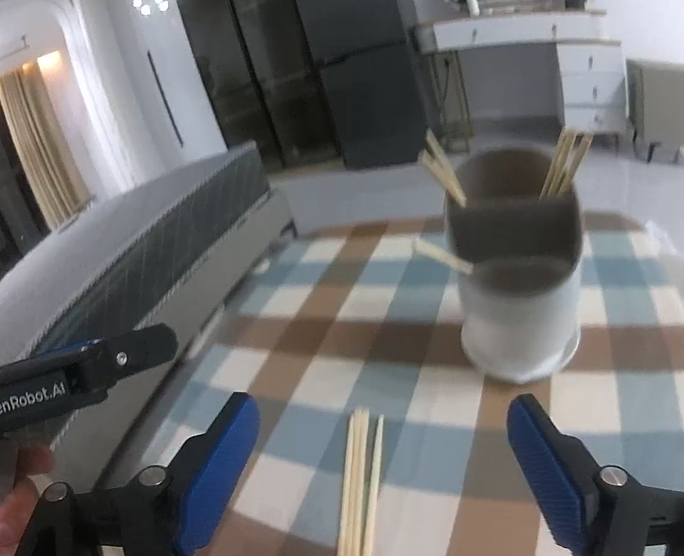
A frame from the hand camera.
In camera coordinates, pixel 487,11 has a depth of 143 cm.
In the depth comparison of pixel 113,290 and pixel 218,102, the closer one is pixel 113,290.
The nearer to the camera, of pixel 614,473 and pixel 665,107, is pixel 614,473.
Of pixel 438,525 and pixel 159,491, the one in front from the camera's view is pixel 159,491.
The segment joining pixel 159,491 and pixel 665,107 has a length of 190 cm.
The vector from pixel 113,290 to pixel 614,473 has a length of 90 cm.
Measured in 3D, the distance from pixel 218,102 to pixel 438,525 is 246 cm.
